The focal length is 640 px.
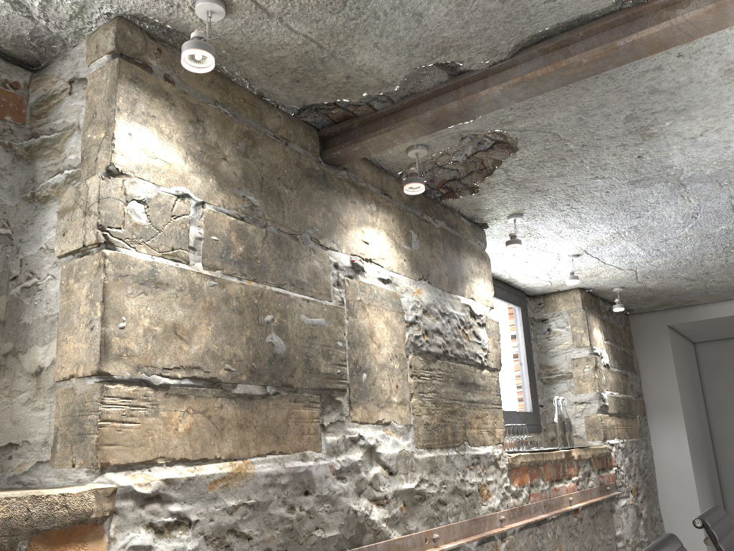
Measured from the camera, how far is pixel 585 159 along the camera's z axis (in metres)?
2.44

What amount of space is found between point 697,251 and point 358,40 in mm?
2887

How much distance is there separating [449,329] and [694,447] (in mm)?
3849

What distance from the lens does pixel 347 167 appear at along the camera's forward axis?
2211mm

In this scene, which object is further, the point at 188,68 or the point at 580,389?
the point at 580,389

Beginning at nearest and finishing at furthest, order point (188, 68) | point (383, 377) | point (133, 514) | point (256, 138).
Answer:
point (133, 514), point (188, 68), point (256, 138), point (383, 377)

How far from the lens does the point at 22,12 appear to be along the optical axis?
1.51m

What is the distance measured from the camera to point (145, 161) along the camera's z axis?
1489 mm

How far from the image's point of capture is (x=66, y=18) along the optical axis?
60.8 inches

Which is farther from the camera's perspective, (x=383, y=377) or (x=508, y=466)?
(x=508, y=466)

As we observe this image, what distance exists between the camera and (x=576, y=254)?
366 centimetres

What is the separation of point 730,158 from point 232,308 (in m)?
2.04

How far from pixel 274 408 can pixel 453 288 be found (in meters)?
1.24

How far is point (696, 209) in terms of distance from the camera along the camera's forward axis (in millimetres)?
3041

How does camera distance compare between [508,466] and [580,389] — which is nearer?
[508,466]

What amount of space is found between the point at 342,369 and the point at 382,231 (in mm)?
596

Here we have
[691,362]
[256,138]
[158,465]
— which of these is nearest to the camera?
[158,465]

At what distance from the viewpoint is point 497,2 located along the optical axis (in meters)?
1.55

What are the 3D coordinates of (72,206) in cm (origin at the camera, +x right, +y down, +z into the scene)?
(-66, -15, 142)

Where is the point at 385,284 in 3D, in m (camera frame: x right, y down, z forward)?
(0.07, 0.03, 2.28)

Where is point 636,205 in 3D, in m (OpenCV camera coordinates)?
(1.25, -0.32, 2.95)

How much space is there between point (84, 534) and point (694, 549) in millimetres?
5116

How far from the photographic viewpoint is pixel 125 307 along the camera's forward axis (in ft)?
4.46
